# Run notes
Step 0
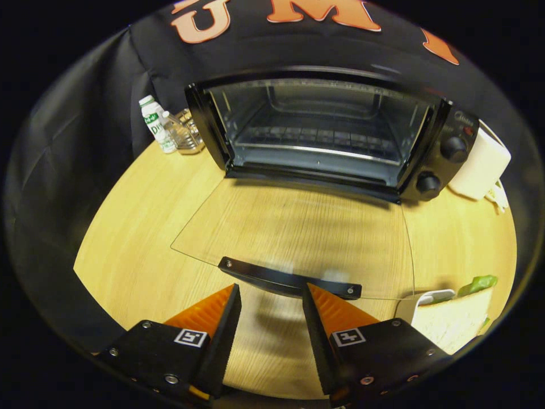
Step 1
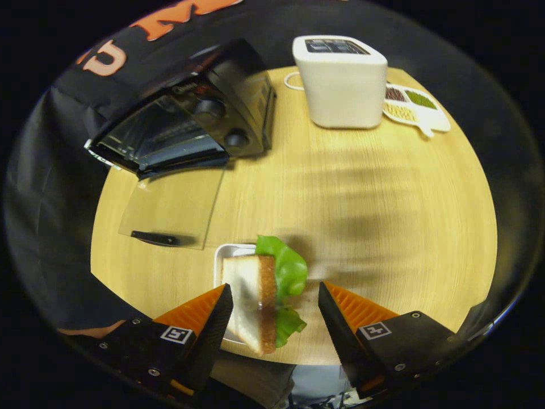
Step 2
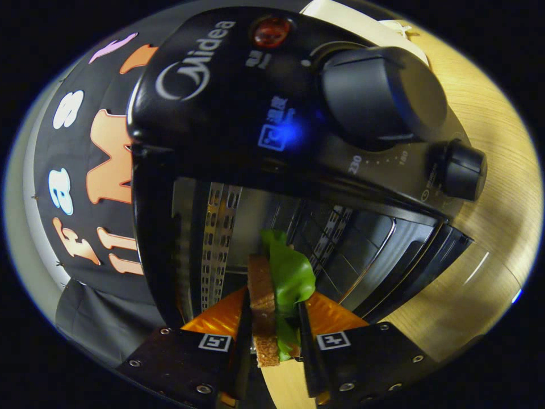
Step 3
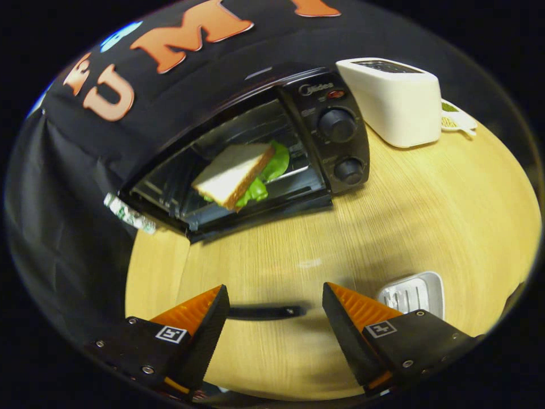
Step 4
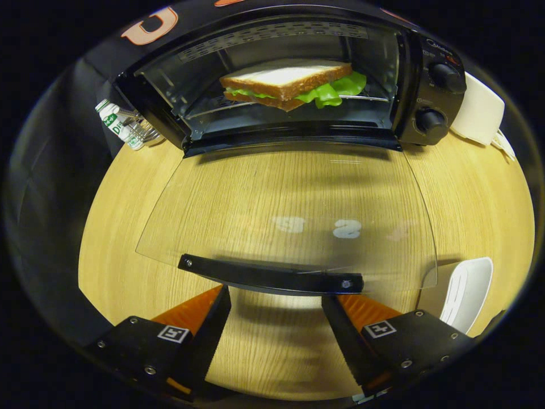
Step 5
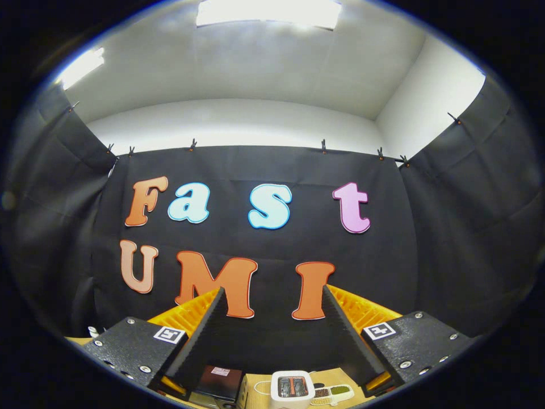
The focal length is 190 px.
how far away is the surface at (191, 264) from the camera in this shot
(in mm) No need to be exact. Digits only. 681
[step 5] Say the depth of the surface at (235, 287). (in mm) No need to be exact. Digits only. 632
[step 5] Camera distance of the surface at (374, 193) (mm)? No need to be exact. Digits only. 859
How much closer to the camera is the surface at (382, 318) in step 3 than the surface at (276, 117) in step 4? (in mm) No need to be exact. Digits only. 136
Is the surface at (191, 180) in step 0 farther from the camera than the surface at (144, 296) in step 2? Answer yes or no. No
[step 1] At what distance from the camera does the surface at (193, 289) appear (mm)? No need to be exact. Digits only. 274
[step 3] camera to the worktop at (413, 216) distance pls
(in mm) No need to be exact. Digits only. 191
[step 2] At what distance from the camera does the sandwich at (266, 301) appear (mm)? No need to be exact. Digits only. 97
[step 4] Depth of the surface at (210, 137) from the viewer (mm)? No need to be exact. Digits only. 201
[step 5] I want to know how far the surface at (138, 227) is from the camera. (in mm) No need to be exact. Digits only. 807
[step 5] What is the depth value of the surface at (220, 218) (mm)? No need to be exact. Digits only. 798
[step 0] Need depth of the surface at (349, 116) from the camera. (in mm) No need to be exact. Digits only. 315
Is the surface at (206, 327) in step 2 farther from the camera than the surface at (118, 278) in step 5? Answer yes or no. No
